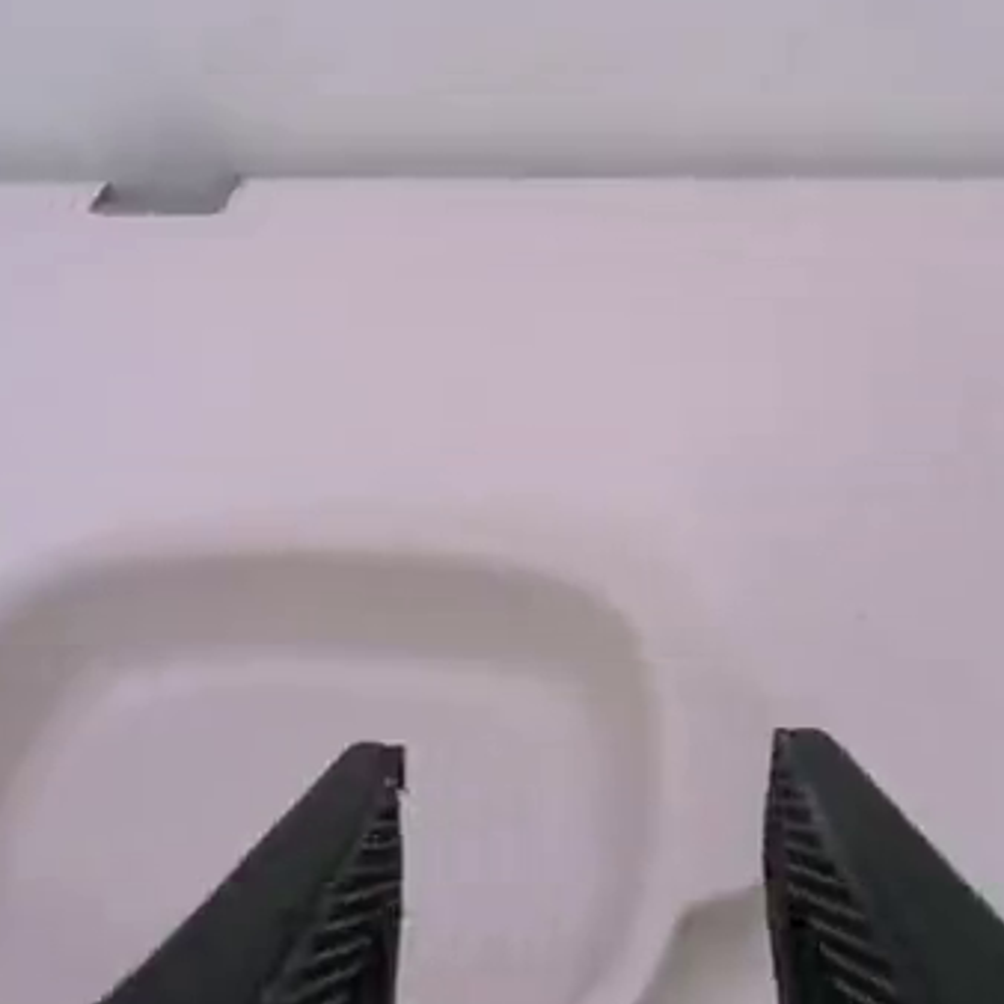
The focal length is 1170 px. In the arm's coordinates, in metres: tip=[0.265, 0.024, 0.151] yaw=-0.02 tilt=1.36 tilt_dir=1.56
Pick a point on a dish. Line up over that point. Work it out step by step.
Dish: pixel (230, 788)
Where the gripper would land: below the image
Error right in the image ≈ -0.103 m
Error up in the image ≈ 0.119 m
Image right, in the arm's axes = (cos(yaw), sin(yaw)) = (cos(-0.02), sin(-0.02)) = (1.000, -0.020)
Image up, in the arm's axes = (-sin(yaw), cos(yaw)) = (0.020, 1.000)
Move = error right · image right + error up · image up = -0.103 · (1.000, -0.020) + 0.119 · (0.020, 1.000) = (-0.101, 0.121) m
New position = tip + move = (0.265, 0.024) + (-0.101, 0.121) = (0.164, 0.145) m
Distance to move = √((-0.101)² + 0.121²) = 0.158 m
Lined up already (within 0.02 m)? 0.158 ≥ 0.02, so no
